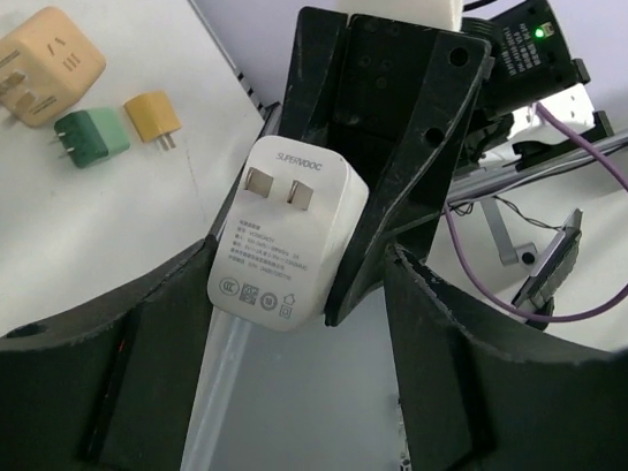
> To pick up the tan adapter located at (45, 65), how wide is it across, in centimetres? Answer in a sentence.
The true width of the tan adapter located at (45, 65) is 8 cm.
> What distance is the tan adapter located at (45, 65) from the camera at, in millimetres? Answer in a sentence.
From the lens, the tan adapter located at (45, 65) is about 301 mm away.
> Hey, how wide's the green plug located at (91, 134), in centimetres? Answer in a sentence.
For the green plug located at (91, 134), the width is 5 cm.
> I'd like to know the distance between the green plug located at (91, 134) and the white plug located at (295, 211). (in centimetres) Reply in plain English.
Straight-line distance, the green plug located at (91, 134) to the white plug located at (295, 211): 29 cm.
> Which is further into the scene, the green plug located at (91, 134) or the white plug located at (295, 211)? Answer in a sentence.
Comparing the white plug located at (295, 211) and the green plug located at (91, 134), the more distant object is the green plug.
